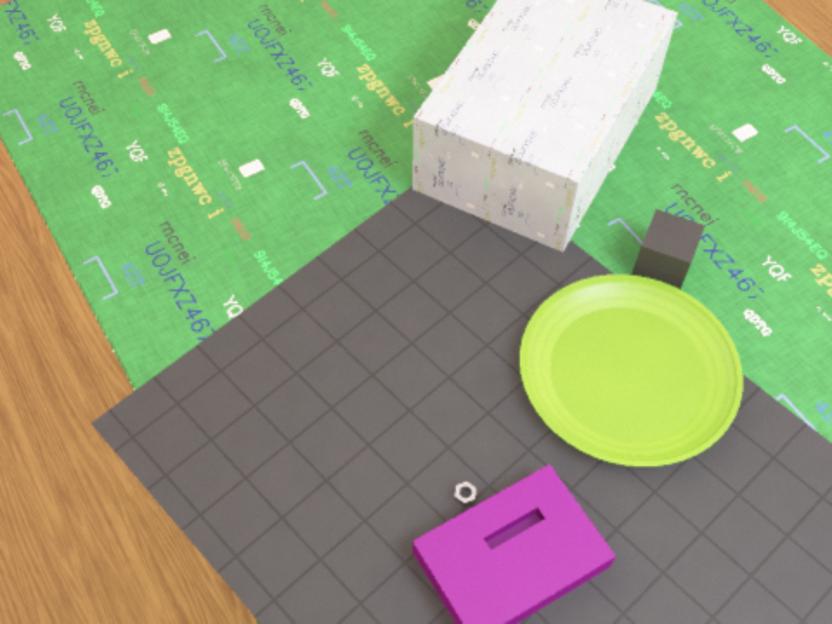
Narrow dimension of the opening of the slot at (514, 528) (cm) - 1.1 centimetres
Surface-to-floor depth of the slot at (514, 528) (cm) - 1.4 centimetres
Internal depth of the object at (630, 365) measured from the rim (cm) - 1.2 centimetres
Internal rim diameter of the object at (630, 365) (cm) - 18.0 centimetres
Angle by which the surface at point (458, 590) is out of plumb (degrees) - 89°
